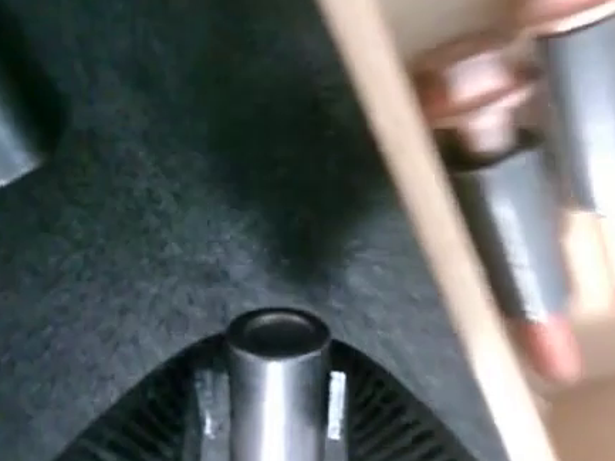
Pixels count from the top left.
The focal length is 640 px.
In this picture, how far from the camera is the grey sleeve at pixel (274, 413)?
approximately 11.5 cm
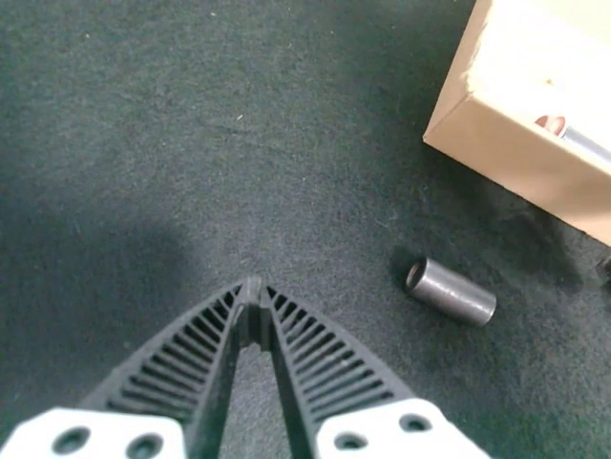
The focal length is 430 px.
In this picture, how far from the camera is point (245, 111)?
approximately 19.1 cm
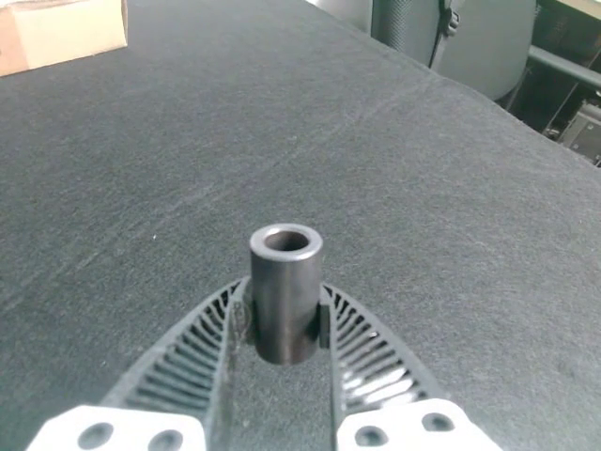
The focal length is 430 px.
In this picture, how far from the camera is point (261, 69)?
approximately 40.6 cm
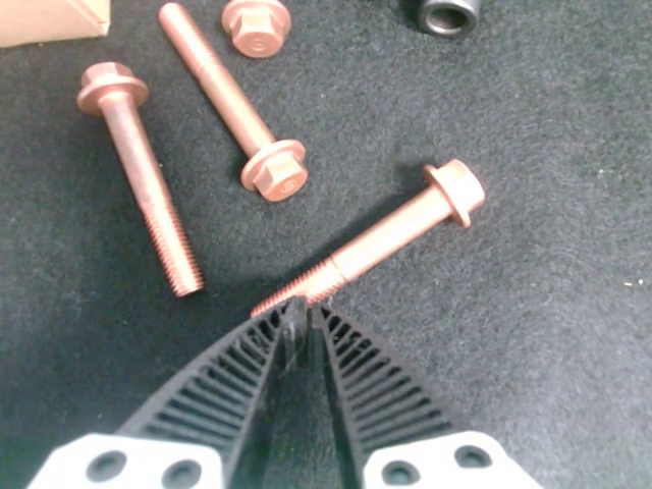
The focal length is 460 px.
In this picture, how far from the camera is the bolt at pixel (392, 234)?
approximately 13.6 cm
